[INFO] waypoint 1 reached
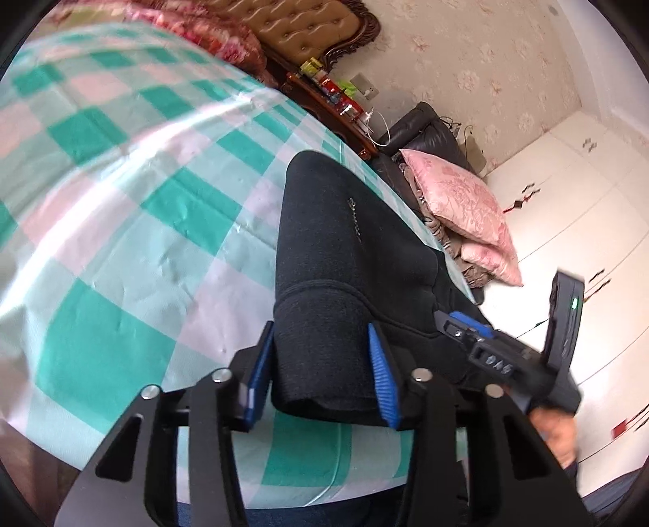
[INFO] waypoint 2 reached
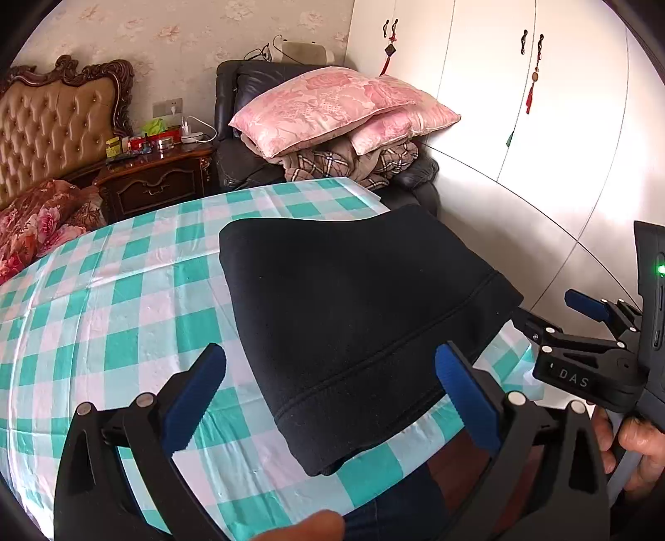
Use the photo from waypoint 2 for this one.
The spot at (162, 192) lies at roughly 81 cm from the camera.
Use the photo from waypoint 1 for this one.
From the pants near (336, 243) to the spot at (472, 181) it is 116 cm.
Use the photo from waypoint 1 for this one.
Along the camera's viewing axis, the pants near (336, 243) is 14 cm out.
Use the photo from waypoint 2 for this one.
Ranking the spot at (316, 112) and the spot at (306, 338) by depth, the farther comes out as the spot at (316, 112).
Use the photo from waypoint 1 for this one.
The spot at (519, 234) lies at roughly 125 cm from the camera.
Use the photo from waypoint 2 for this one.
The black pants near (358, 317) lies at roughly 25 cm from the camera.
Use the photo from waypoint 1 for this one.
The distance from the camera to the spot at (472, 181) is 99 cm.
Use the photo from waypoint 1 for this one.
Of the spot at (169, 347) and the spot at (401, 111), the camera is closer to the spot at (169, 347).
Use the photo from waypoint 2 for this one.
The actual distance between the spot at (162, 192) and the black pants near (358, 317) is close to 96 cm.
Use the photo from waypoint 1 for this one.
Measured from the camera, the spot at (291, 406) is 9 cm away.
